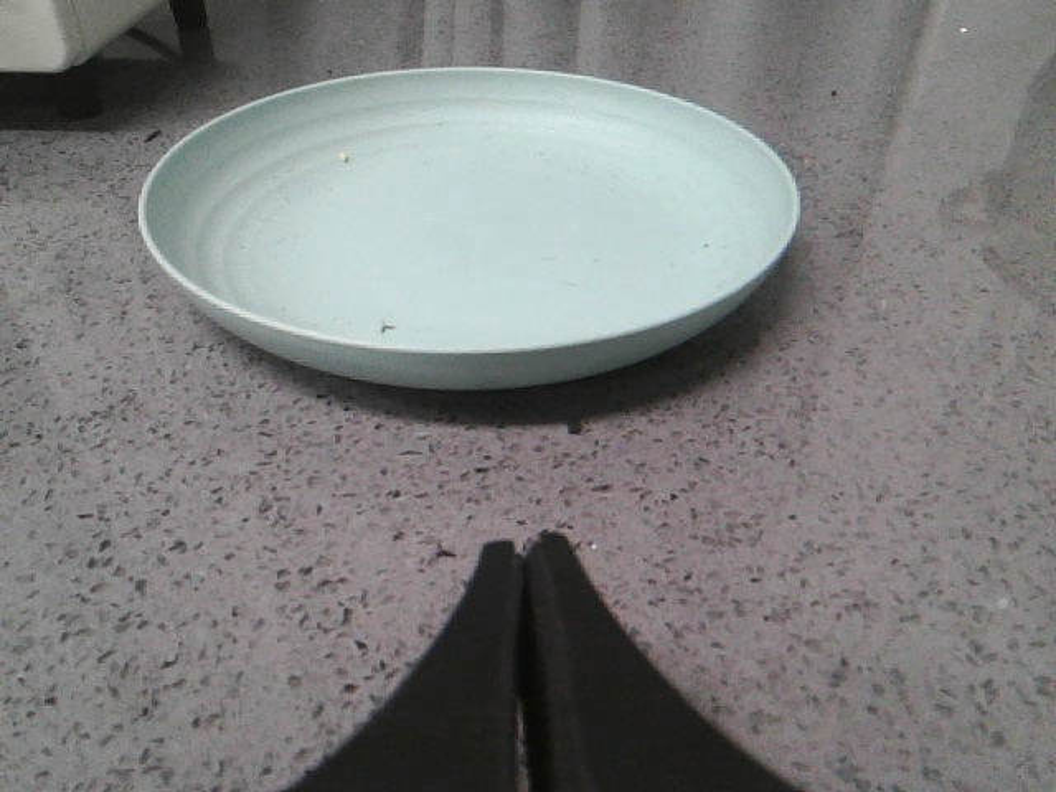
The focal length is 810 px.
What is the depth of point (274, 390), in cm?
21.3
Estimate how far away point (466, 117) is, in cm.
34.0
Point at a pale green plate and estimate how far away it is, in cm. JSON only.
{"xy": [471, 213], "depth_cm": 28.8}
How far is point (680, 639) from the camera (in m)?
0.157
